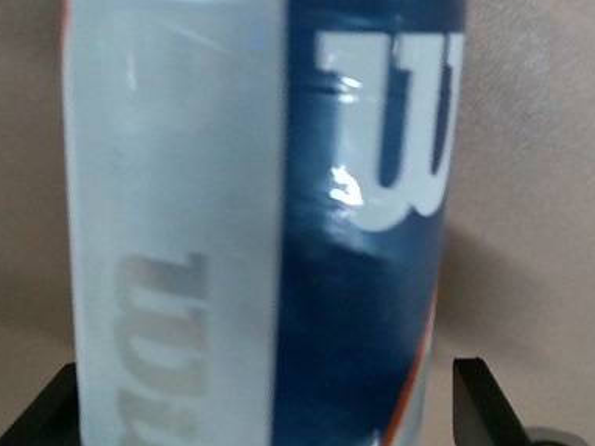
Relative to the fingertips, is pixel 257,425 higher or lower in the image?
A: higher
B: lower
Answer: B
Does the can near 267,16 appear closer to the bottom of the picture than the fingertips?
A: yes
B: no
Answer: B
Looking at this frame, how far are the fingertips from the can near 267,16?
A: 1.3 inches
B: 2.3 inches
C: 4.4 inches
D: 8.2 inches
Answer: C
